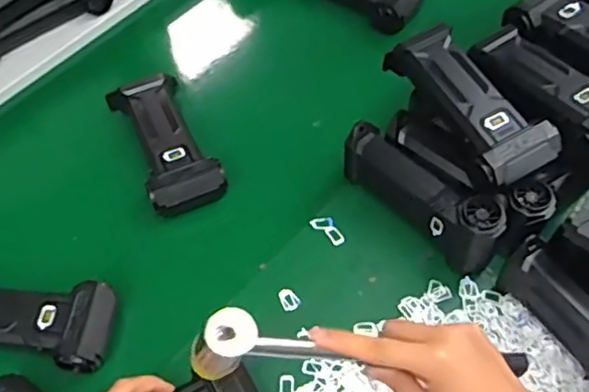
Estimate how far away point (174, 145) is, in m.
0.58
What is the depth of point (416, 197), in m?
0.51
